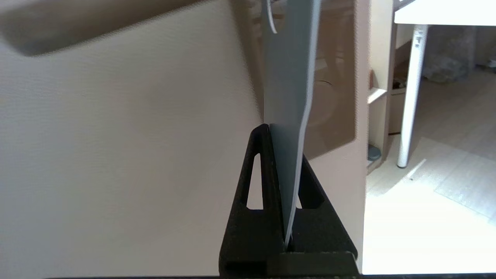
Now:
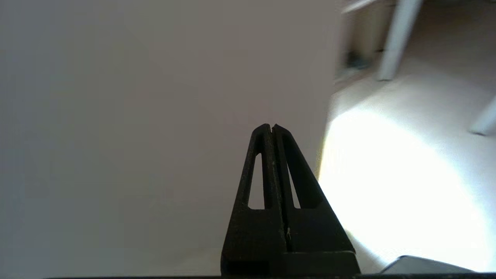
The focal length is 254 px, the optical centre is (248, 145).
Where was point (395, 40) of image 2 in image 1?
[407, 128]
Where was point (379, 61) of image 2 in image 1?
[394, 144]
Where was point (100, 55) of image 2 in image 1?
out of view
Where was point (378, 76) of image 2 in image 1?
[397, 162]
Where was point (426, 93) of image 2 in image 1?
[457, 177]
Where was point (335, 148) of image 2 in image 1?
[369, 256]
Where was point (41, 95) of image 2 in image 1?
out of view
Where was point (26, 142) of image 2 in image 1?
out of view
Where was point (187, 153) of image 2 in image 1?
out of view
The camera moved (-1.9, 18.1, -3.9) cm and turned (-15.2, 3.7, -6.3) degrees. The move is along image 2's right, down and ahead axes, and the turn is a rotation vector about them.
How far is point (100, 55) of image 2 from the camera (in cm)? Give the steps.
Same point in image 1: out of view, so can't triangulate
Depth by eye ≈ 30.0 cm
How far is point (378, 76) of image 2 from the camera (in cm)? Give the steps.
Same point in image 1: (397, 162)
Lens distortion: small
With the camera's turn undone = (397, 162) rotated by (15.2, -3.7, 6.3) degrees = (378, 110)
Shift in y = 110 − 76 = 34 px
Pixels from centre = 110 − 145 = -35 px
Depth = (focal length × move down − pixels from centre × move ahead) / shift = (254 × 18.1 − (-35) × (-3.9)) / 34 = (4597.4 − 136.5) / 34 = 4460.9 / 34 = 131.2 cm
